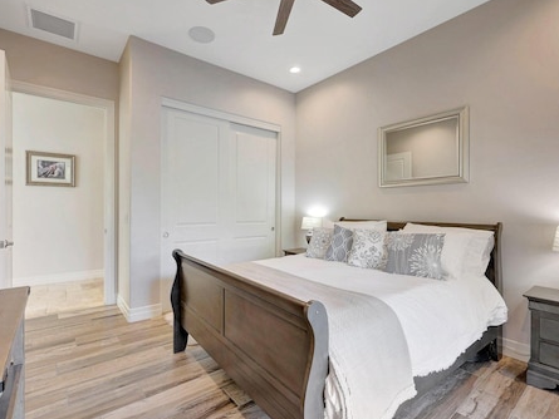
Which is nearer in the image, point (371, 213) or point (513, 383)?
point (513, 383)

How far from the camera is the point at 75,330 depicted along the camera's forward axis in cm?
282

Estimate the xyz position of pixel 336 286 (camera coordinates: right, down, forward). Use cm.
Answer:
(38, 54, 211)

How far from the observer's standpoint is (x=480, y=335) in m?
2.32

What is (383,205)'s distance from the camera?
3.60 m

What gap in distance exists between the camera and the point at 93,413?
1754 millimetres

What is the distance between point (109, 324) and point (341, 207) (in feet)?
10.2

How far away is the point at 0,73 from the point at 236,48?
2.27 m

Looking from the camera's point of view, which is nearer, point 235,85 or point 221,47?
point 221,47

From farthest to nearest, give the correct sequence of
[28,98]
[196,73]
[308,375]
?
[28,98] > [196,73] > [308,375]

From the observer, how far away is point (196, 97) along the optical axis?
3.57 meters

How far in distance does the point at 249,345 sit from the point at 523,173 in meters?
2.65

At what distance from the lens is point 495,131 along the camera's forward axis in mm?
2805

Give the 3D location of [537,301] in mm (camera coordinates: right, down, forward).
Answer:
(1805, 650, 2265)

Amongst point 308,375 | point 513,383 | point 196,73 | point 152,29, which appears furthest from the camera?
point 196,73

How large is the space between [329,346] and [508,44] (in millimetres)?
3037

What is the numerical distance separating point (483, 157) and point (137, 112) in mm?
3482

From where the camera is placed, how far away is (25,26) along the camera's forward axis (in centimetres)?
279

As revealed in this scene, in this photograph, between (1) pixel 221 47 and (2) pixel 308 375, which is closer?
(2) pixel 308 375

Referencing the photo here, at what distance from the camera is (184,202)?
3.55 m

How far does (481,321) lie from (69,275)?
545 cm

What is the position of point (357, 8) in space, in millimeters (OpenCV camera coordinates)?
(581, -1552, 2286)

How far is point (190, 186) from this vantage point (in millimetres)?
3605
